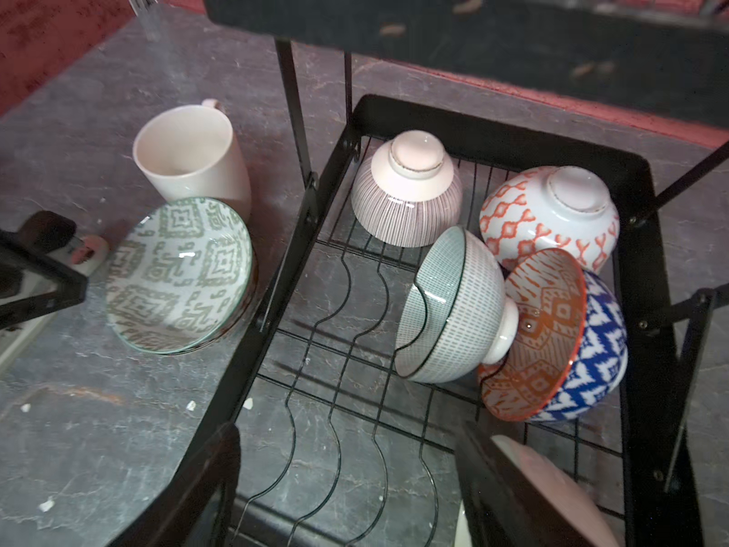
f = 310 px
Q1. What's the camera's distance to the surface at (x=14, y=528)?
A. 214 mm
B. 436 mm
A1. A. 214 mm

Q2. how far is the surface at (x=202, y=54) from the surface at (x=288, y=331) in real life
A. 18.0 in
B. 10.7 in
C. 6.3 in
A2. A. 18.0 in

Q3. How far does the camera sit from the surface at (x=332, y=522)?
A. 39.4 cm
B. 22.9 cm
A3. B. 22.9 cm

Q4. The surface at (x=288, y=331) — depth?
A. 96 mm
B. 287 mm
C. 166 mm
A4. B. 287 mm

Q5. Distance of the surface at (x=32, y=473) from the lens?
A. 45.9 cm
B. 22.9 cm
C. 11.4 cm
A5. B. 22.9 cm

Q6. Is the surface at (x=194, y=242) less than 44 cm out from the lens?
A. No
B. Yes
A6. B. Yes

